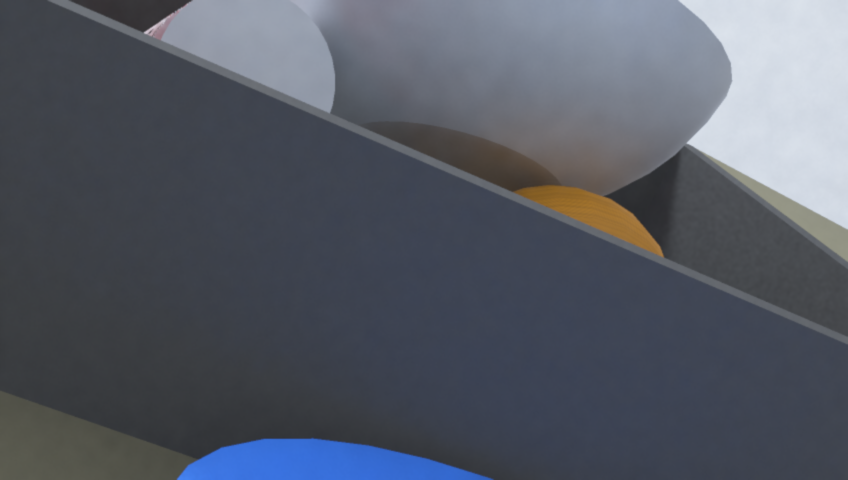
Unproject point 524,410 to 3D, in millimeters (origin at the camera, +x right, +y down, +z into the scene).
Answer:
(21, 36, 399)

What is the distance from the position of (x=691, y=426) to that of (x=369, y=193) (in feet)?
0.304

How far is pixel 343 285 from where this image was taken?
379mm

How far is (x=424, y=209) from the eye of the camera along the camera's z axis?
37.8 centimetres

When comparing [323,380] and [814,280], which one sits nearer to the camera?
[323,380]

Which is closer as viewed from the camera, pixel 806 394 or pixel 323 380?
pixel 323 380

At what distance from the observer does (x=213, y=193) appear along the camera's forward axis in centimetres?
36.6

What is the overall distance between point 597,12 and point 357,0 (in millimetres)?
61

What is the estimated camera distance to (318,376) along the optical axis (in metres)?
0.385

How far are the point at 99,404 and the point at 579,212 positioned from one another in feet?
0.513

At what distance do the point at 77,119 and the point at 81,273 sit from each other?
0.102 feet

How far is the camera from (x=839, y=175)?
3.292 m

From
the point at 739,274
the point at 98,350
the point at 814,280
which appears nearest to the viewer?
the point at 98,350

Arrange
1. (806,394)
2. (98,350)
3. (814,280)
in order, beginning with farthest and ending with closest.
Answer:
(814,280), (806,394), (98,350)

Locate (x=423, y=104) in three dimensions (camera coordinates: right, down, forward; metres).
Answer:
(0.000, -0.035, 0.486)

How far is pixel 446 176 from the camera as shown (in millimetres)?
377

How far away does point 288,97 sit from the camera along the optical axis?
0.371 metres

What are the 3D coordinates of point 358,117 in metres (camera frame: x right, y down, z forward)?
(-0.017, -0.033, 0.502)

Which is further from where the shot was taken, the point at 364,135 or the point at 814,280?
the point at 814,280

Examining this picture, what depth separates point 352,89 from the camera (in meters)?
0.495

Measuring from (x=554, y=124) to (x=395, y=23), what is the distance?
0.160ft

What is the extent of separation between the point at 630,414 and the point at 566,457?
1.7 cm

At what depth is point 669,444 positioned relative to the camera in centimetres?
41.1
